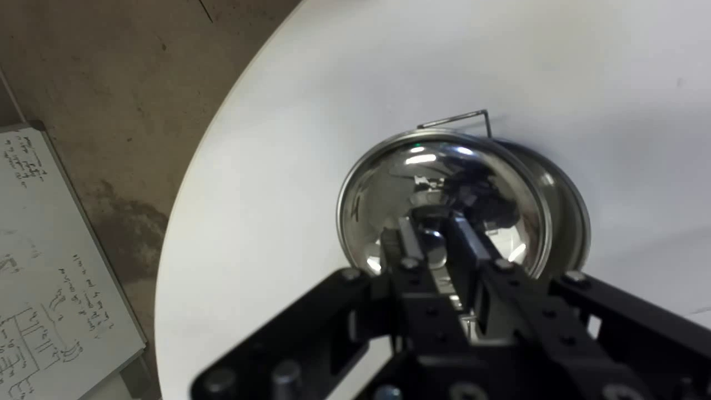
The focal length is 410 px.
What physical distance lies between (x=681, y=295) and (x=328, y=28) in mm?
239

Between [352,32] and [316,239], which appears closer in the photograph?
[352,32]

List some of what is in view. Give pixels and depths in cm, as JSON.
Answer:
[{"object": "lid", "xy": [439, 180], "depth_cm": 18.6}]

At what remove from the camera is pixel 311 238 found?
28.9cm

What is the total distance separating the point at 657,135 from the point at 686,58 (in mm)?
35

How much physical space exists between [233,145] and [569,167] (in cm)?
21.1

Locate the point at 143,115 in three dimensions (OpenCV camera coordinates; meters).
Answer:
(-0.665, -0.263, 1.274)

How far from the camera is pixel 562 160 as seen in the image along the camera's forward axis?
0.21 m

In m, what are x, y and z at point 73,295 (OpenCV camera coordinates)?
(-1.042, 0.352, 1.506)

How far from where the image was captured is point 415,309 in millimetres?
99

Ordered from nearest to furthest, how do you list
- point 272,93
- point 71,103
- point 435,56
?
point 435,56 → point 272,93 → point 71,103

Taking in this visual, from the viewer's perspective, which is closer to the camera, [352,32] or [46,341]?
[352,32]

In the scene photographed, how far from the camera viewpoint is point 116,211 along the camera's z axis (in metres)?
1.47

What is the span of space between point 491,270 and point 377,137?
0.14m

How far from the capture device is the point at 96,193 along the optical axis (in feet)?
4.81

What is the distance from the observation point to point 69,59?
4.219 feet

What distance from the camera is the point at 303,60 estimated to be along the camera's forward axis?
0.808 ft

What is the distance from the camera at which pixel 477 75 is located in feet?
0.71
